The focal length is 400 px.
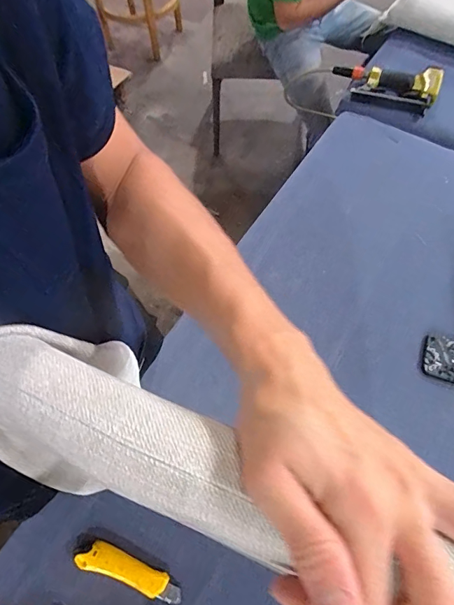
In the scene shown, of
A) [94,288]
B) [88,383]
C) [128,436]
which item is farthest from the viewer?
[94,288]

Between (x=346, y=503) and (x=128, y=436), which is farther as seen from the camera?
(x=128, y=436)

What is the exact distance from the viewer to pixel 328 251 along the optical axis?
824 mm

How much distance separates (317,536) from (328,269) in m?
0.68

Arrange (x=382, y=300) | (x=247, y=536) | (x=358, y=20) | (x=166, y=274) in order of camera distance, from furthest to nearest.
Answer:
1. (x=358, y=20)
2. (x=382, y=300)
3. (x=166, y=274)
4. (x=247, y=536)

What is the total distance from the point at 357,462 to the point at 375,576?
44 mm

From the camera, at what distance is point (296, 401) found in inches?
7.94

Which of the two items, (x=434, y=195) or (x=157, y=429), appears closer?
(x=157, y=429)

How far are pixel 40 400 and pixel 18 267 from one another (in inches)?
3.48

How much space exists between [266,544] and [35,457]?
0.25 m

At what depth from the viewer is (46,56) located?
24.2 centimetres

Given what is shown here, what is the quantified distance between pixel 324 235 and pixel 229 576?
633 millimetres

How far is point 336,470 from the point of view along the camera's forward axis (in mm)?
173

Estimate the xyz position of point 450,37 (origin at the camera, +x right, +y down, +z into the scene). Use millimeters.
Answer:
(545, -645, 969)

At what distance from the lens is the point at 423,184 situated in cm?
88.0

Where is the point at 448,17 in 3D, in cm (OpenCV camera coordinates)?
(53.6, -68.7, 96.0)

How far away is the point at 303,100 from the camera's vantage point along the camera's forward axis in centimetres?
147.3

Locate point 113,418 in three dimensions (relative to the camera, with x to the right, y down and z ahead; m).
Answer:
(-0.062, 0.064, 0.225)

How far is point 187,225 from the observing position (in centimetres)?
31.4

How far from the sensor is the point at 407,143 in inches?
36.97

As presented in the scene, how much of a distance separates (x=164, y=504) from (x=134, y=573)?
0.45 meters

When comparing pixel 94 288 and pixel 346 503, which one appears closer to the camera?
pixel 346 503

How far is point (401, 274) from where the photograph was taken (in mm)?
763
